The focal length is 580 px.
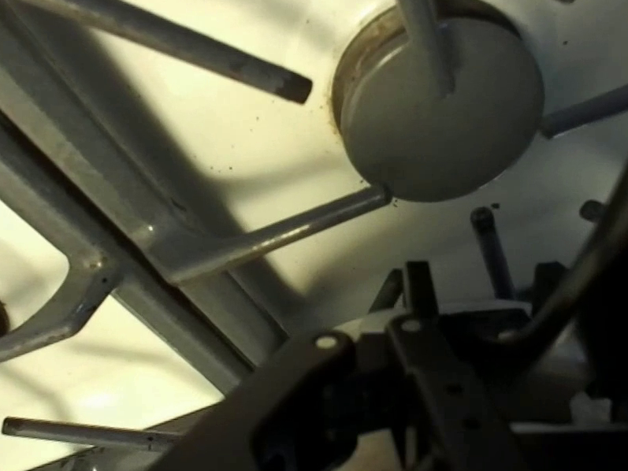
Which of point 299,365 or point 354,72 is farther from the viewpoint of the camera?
point 354,72

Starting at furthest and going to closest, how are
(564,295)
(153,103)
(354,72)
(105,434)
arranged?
(105,434) > (153,103) > (354,72) > (564,295)

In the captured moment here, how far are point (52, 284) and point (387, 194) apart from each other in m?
0.155

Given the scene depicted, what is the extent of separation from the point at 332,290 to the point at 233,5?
139 millimetres

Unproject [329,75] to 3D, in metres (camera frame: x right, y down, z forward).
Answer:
(0.005, -0.053, 0.193)

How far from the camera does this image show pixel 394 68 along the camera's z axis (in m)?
0.168

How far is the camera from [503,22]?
0.554 feet

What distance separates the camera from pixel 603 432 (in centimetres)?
9.1

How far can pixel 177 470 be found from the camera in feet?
0.293

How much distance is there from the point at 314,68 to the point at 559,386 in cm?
12.7

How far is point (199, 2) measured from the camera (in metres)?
0.181

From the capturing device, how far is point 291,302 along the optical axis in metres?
0.279

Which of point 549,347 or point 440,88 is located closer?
point 549,347

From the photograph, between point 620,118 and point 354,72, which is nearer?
point 354,72

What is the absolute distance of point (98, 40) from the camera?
0.187 metres

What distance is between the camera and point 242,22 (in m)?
0.185

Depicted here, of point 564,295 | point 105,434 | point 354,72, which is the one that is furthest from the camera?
point 105,434

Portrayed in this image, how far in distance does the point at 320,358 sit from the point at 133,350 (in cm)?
20.1

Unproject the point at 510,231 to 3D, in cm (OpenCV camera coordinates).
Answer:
(8.9, -0.2, 25.5)

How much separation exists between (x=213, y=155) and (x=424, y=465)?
0.155 m

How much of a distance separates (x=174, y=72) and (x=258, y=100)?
28 mm

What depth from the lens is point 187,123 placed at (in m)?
0.208

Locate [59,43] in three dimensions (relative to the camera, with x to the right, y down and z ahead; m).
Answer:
(-0.077, -0.059, 0.187)
